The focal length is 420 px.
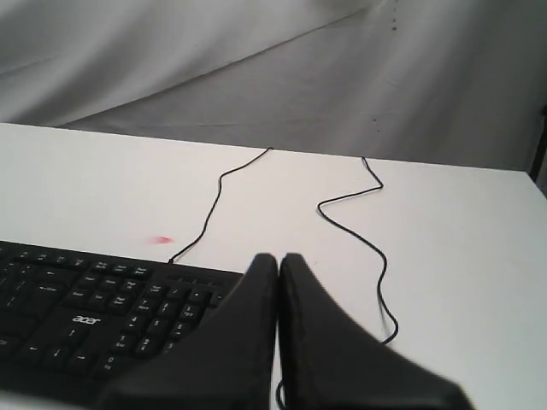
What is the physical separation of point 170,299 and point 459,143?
1025mm

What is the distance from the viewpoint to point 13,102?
1294 millimetres

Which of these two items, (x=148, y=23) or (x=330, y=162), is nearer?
(x=330, y=162)

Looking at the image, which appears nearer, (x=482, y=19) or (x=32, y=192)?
(x=32, y=192)

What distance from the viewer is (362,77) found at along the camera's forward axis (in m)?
1.12

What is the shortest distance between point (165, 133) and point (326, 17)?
0.57m

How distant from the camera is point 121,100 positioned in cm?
124.7

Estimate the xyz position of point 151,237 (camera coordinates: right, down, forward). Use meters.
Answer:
(-0.138, 0.057, 0.480)

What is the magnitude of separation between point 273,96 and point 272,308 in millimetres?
1122

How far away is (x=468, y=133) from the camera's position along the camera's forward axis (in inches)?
45.30

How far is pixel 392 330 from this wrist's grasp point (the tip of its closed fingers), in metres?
0.28

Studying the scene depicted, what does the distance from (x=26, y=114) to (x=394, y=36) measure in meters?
1.10

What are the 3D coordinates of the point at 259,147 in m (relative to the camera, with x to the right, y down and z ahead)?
(-0.042, -0.119, 1.250)

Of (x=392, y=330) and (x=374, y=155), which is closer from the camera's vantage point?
(x=392, y=330)

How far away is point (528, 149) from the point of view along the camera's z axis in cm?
114.9

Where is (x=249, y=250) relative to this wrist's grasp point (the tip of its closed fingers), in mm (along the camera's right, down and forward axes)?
(-27, 36, 343)

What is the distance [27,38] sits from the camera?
3.915 ft

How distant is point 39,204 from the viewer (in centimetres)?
53.6

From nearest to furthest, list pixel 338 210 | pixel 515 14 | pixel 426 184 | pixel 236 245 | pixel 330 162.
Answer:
1. pixel 236 245
2. pixel 338 210
3. pixel 426 184
4. pixel 330 162
5. pixel 515 14

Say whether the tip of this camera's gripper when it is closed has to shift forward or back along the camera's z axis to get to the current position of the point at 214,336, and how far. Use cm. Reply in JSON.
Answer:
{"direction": "back", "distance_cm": 4.8}

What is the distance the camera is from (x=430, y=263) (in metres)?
0.45

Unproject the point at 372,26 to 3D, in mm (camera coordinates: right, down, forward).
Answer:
(248, -403, 1065)

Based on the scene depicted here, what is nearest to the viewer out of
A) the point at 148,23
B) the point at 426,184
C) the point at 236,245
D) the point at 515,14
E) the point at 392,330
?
the point at 392,330

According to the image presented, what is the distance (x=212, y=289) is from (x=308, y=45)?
34.45 inches

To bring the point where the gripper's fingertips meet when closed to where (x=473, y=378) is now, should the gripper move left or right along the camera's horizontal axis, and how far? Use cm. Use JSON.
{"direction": "right", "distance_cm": 15.2}

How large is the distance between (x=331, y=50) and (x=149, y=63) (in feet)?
1.65

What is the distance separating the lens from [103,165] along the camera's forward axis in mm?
640
